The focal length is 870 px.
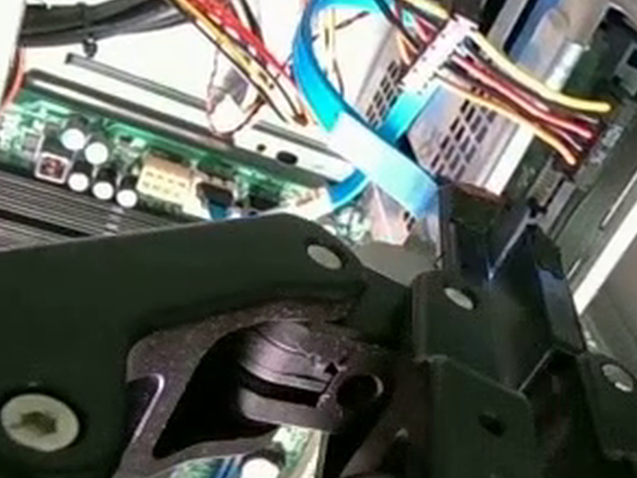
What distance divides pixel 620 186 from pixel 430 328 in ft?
0.422

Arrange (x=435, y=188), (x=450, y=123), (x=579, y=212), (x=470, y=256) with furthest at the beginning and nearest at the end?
(x=450, y=123)
(x=579, y=212)
(x=435, y=188)
(x=470, y=256)

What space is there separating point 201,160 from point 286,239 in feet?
0.816

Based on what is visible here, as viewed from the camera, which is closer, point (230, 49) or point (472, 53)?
point (472, 53)

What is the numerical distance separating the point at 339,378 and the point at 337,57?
24.8cm

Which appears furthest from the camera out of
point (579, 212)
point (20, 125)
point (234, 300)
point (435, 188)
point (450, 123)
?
point (20, 125)

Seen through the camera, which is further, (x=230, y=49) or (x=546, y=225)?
(x=230, y=49)

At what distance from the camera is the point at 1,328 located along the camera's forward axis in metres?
0.079

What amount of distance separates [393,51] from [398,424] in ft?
0.841

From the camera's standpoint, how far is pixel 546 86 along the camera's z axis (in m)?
0.209

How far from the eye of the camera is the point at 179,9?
288 mm

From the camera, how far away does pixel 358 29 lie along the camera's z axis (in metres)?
0.340

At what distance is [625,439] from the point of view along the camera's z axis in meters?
0.107

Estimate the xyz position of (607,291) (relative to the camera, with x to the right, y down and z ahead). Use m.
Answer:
(0.112, 0.020, 0.325)

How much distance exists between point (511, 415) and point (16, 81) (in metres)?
0.269

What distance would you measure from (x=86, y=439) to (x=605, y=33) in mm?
172

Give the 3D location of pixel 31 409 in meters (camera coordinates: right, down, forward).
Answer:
(-0.023, 0.014, 0.072)

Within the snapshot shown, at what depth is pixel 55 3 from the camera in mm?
278

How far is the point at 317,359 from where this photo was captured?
4.41 inches

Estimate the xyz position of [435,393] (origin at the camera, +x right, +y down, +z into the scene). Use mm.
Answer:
(13, 17, 92)

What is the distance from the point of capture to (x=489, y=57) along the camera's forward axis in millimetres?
188

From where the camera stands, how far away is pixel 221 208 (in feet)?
1.164

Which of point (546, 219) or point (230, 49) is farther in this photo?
point (230, 49)
